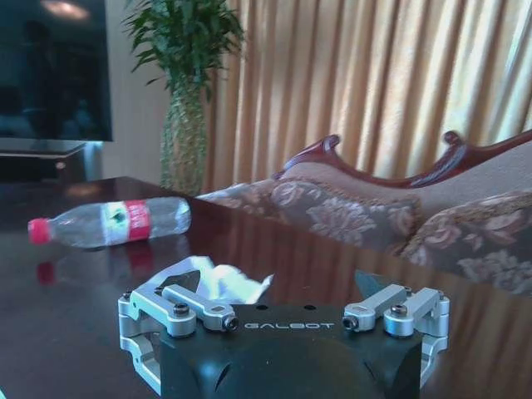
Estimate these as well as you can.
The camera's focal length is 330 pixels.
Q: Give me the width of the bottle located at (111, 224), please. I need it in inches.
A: 2.4 inches.
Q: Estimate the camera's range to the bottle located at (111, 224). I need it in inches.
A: 17.5 inches.
